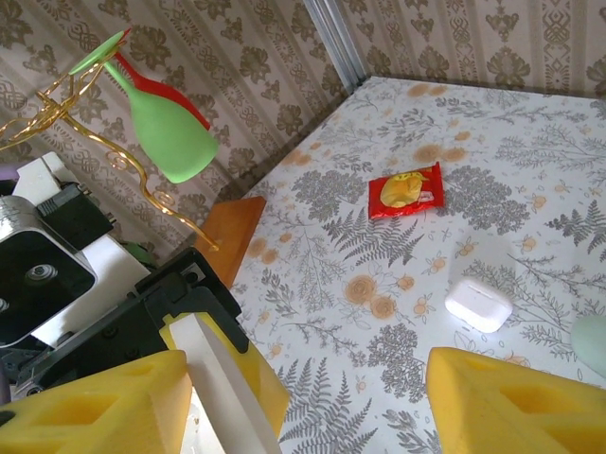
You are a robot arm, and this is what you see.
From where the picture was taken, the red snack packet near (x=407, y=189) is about 19.8 inches away.
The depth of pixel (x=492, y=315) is 13.6 inches.
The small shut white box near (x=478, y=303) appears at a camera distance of 14.1 inches.
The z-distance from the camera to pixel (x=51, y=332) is 6.3 inches.
